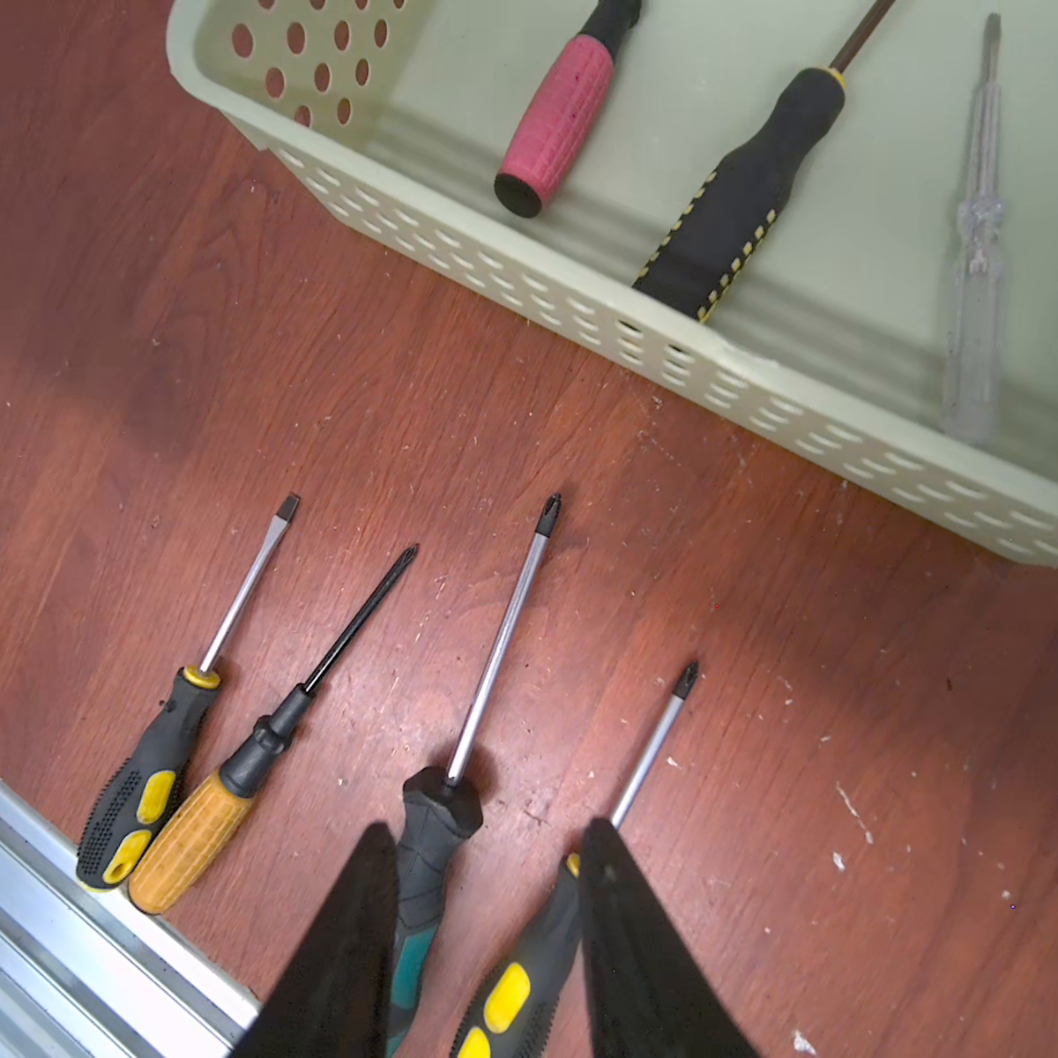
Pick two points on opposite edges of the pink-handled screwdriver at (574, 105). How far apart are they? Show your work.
Actual span ≈ 2.1 cm
Opposite edges: (539, 87), (596, 116)
Span in pixels = sqrt((596 - 539)^2 + (116 - 87)^2) = 64 px
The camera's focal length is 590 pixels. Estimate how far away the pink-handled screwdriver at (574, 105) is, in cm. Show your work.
Distance from the camera = focal length * actual span / span in pixels = 590 * 2.1 / 64 = 19.4 cm
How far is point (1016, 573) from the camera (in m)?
0.184
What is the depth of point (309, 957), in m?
0.068
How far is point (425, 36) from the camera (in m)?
0.233
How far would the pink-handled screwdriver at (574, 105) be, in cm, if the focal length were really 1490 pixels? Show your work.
Distance from the camera = focal length * actual span / span in pixels = 1490 * 2.1 / 64 = 48.9 cm
